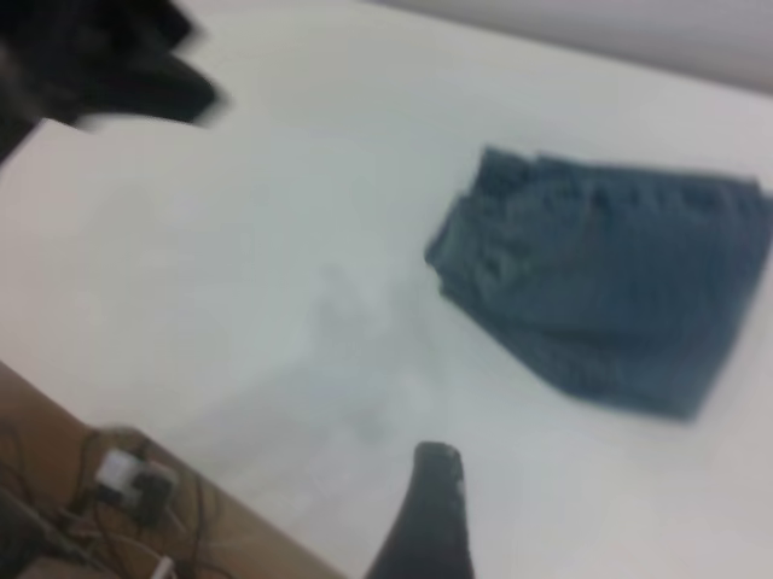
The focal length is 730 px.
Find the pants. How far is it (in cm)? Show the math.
Pixel: (617, 291)
Edges: (430, 243), (748, 307)
Apparent size = √((748 - 430)² + (307 - 243)²) = 324 px
Real size ≈ 26.3 cm
Depth = focal length · real size / apparent size = 730 · 26.3 / 324 = 59.3 cm
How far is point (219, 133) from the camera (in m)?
0.87
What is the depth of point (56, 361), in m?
0.78
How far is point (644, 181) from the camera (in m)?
0.63
